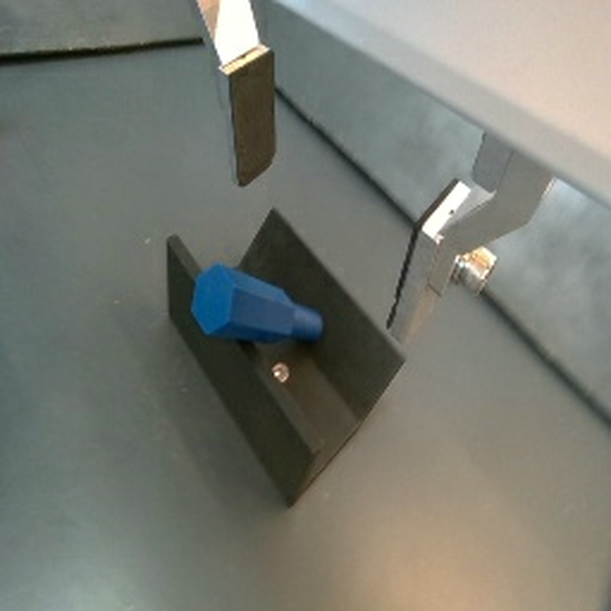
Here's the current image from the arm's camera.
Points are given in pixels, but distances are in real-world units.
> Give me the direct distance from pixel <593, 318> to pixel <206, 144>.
~350 mm.
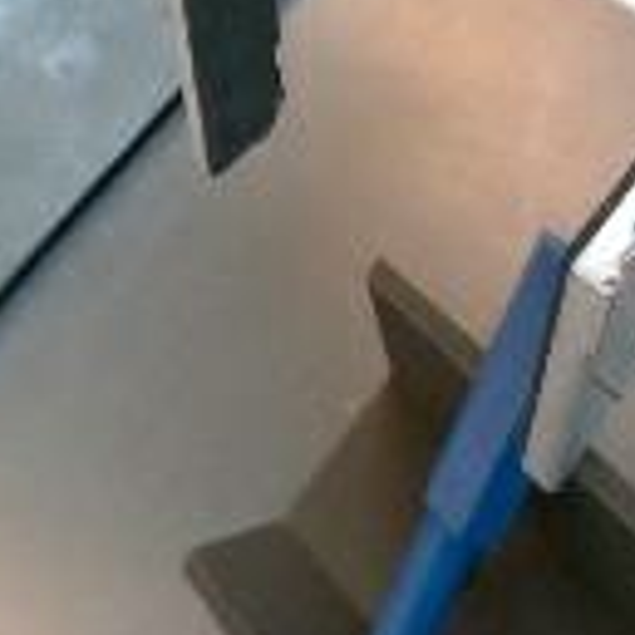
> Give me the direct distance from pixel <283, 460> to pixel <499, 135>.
~123 mm.
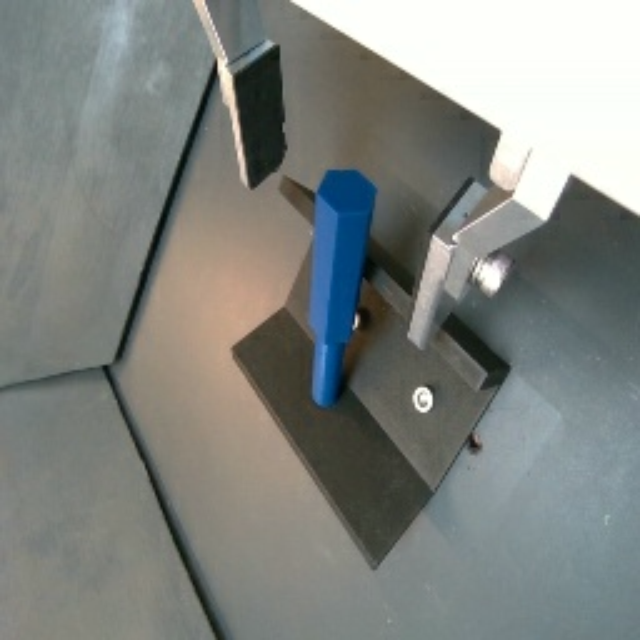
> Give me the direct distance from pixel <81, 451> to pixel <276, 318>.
~229 mm.
